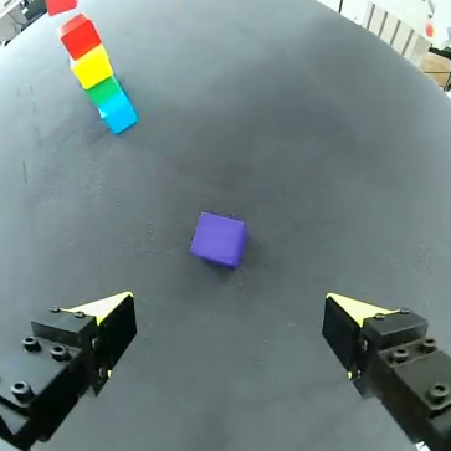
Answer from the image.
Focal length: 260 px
**To give the red cube located at 80,35 more sideways clearance from the purple cube located at 220,236, which way should the red cube located at 80,35 be slid in the image, right or left?**
left

**If the picture were rotated 270 degrees clockwise, would the red cube located at 80,35 appear above or below the purple cube located at 220,236?**
below

